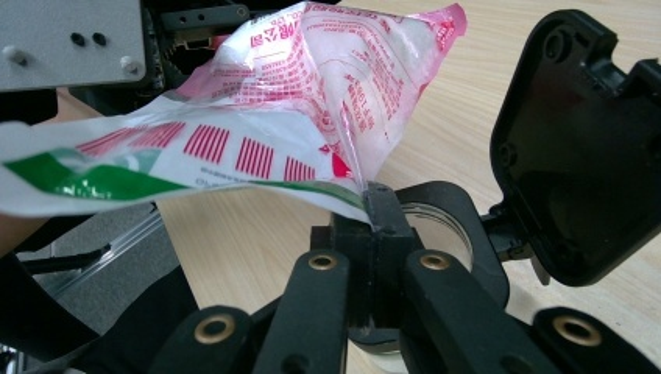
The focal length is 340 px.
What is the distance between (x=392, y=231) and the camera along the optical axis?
7.9cm

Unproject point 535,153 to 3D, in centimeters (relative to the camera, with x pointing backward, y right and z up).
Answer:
(-12.8, 7.8, 1.3)

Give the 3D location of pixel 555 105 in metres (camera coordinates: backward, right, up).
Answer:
(-0.113, 0.076, 0.027)

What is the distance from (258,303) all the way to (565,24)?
9.48 inches

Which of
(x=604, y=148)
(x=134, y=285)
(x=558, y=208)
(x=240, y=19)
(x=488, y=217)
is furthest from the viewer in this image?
(x=134, y=285)

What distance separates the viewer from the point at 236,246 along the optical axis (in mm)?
296

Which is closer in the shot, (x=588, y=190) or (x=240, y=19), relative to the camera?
(x=588, y=190)

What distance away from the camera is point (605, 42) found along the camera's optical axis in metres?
0.090

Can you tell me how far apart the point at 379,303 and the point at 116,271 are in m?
1.338

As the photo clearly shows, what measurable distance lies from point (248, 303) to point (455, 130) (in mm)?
226

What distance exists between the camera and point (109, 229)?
1.290 m

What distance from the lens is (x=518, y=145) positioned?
0.139m

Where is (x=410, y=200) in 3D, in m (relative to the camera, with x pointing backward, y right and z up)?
(-0.170, 0.041, -0.007)

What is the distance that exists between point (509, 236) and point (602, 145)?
6.0 cm

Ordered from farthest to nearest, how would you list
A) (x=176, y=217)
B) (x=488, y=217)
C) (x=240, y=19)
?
(x=176, y=217) > (x=240, y=19) > (x=488, y=217)

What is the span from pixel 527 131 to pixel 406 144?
0.177 meters

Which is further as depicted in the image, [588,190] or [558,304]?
[558,304]

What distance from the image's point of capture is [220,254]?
29.6 centimetres

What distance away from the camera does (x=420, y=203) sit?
168 mm

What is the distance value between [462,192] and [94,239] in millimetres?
1488

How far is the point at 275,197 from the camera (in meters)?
0.320

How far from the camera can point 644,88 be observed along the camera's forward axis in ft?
0.263

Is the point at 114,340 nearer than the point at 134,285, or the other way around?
the point at 114,340
